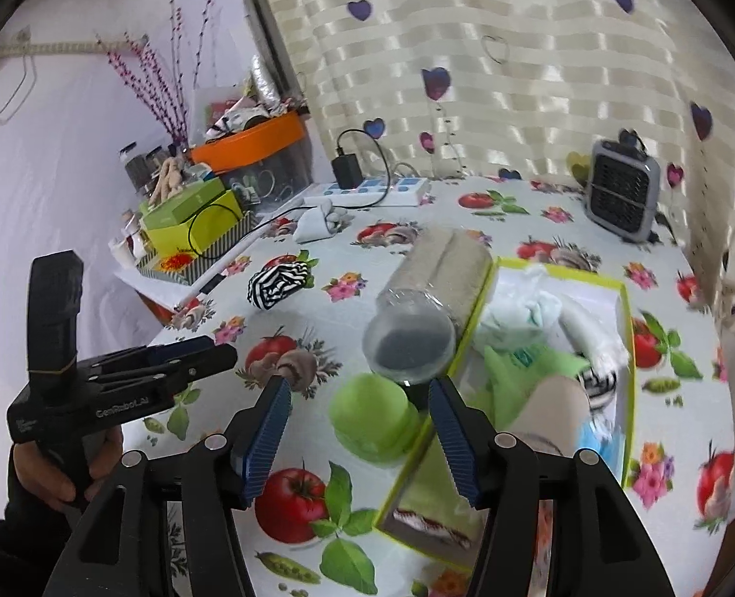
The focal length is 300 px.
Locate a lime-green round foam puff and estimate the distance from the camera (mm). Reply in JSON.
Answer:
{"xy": [372, 418], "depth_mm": 176}

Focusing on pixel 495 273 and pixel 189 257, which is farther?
pixel 189 257

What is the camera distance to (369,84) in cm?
48.5

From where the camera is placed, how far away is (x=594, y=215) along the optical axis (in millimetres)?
350

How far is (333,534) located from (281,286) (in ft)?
0.98

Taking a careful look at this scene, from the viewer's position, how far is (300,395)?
272mm

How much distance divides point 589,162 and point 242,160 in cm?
69.8

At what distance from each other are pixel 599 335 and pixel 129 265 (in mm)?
1143

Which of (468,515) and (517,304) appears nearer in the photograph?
(468,515)

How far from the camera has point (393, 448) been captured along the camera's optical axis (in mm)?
176

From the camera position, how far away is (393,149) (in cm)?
58.7

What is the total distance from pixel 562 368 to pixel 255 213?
2.297 feet

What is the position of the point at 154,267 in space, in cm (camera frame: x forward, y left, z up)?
(65.7, 56.5, 8.7)

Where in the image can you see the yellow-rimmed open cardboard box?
(626, 321)

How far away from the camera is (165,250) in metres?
0.64

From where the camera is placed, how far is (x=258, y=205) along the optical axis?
0.68m

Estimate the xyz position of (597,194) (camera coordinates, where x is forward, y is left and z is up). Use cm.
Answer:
(32.5, -33.7, 15.4)

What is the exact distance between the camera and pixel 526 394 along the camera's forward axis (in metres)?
0.18

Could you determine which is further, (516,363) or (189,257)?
(189,257)
